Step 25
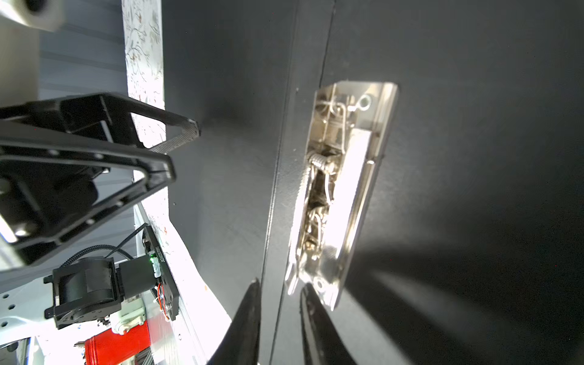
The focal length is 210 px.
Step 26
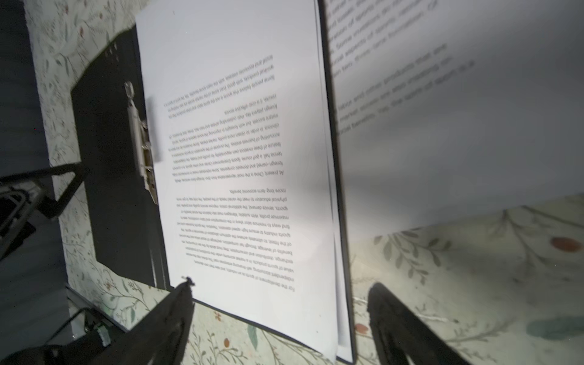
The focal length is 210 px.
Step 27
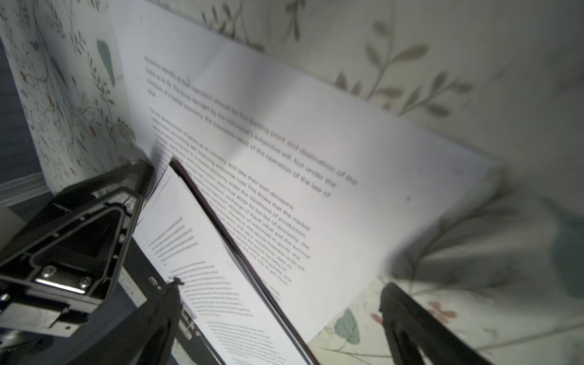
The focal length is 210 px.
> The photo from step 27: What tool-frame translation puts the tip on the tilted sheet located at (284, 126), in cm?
right by 0.3 centimeters, up by 6.4 centimeters, forward by 3.6 centimeters
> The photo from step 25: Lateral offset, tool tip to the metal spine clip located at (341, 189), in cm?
right by 2.7 centimeters
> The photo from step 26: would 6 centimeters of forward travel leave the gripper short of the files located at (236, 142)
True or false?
true
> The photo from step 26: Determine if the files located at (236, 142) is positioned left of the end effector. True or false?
true
